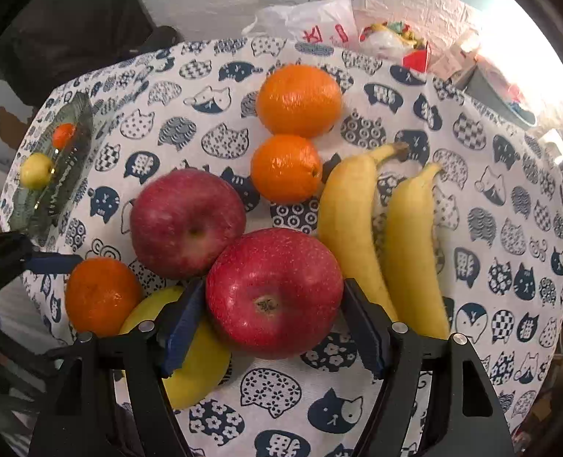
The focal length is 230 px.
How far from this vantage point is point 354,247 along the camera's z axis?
0.13 metres

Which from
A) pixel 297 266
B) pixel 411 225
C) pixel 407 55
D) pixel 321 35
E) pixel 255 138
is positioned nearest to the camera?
pixel 297 266

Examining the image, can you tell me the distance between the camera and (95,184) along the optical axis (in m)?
0.17

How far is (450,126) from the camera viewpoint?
6.23 inches

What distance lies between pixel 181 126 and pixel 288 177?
0.13 m

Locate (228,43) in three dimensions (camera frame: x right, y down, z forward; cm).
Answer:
(-6.0, -21.7, 19.6)

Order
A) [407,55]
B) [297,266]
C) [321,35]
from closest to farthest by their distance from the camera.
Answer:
[297,266]
[407,55]
[321,35]

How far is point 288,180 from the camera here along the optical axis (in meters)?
0.14

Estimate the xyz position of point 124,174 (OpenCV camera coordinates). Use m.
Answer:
(-0.147, -0.051, 0.172)

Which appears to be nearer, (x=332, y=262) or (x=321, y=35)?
(x=332, y=262)

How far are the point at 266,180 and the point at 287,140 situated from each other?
0.101 ft

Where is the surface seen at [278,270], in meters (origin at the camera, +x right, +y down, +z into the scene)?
(-0.001, 0.017, 0.090)

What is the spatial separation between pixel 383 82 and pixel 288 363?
10.02 inches

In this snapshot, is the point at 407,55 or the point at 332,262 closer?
the point at 332,262

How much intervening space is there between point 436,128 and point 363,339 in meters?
0.20

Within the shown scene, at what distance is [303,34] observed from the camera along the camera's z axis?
0.42 m

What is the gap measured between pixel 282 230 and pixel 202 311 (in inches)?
2.23

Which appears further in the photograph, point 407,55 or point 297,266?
point 407,55

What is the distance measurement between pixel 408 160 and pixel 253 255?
152 mm

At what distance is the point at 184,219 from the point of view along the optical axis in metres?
0.11

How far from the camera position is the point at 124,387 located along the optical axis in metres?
0.12

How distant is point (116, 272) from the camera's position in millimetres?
122

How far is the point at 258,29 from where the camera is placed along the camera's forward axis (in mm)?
458
